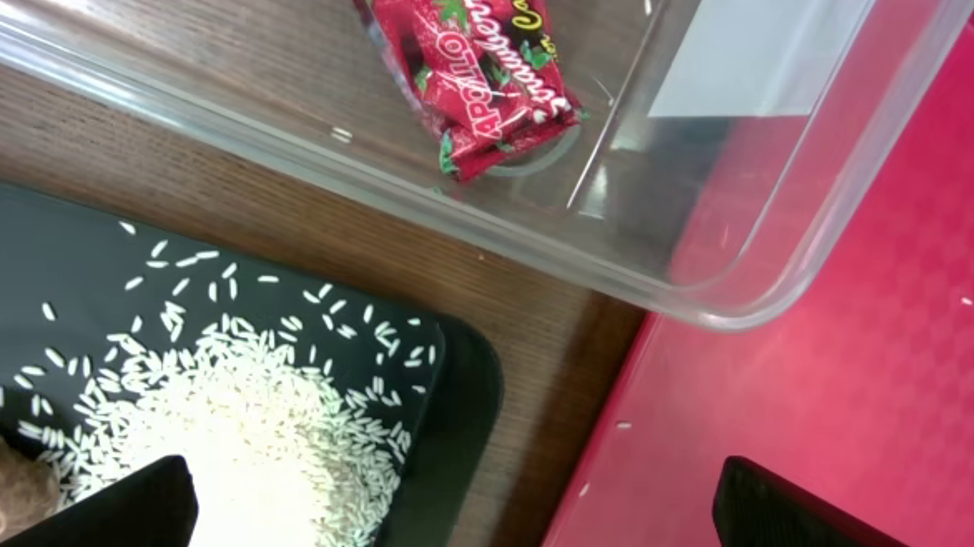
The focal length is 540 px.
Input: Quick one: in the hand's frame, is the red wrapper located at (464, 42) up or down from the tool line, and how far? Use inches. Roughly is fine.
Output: It's 3 inches up in the gripper's frame.
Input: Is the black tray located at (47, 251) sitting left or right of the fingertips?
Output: Left, that's it.
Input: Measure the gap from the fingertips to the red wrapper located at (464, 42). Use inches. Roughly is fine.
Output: It's 5 inches.
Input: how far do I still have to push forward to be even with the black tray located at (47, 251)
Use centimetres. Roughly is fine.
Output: 8 centimetres ahead.
